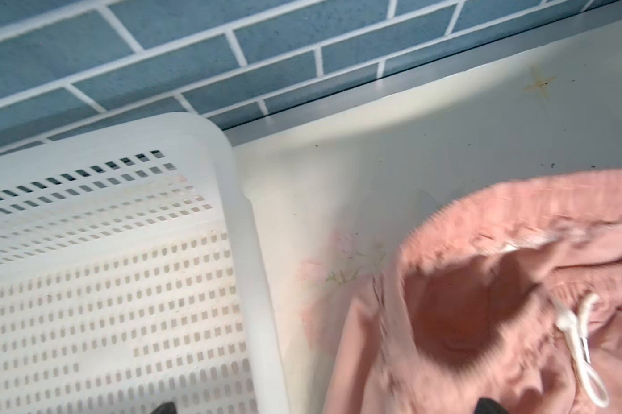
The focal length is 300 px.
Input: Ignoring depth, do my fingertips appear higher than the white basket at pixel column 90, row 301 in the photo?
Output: no
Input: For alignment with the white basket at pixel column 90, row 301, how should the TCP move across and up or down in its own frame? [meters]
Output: 0.216 meters left, 0.087 meters down
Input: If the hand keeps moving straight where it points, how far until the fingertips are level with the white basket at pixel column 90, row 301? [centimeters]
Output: approx. 16.8 centimeters
